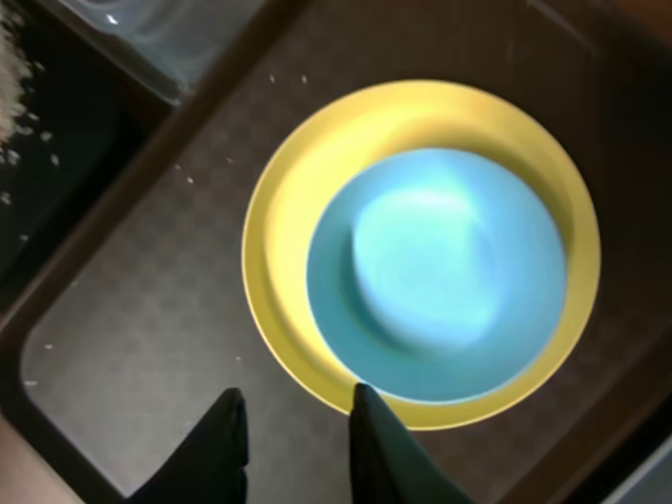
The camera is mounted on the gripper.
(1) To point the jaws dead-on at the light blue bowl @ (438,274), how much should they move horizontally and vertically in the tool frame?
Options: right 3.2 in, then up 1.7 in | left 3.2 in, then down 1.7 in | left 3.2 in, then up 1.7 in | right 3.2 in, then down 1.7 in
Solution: right 3.2 in, then down 1.7 in
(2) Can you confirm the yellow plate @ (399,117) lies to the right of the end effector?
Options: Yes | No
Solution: Yes
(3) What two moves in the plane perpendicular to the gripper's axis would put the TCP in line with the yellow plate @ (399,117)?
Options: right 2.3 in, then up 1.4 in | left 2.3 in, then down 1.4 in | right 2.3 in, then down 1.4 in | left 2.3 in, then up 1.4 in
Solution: right 2.3 in, then up 1.4 in
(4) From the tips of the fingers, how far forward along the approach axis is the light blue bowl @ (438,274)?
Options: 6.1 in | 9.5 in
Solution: 6.1 in
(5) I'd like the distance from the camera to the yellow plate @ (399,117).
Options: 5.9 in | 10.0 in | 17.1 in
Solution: 10.0 in
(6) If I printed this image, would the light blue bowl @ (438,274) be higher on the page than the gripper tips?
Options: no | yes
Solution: yes
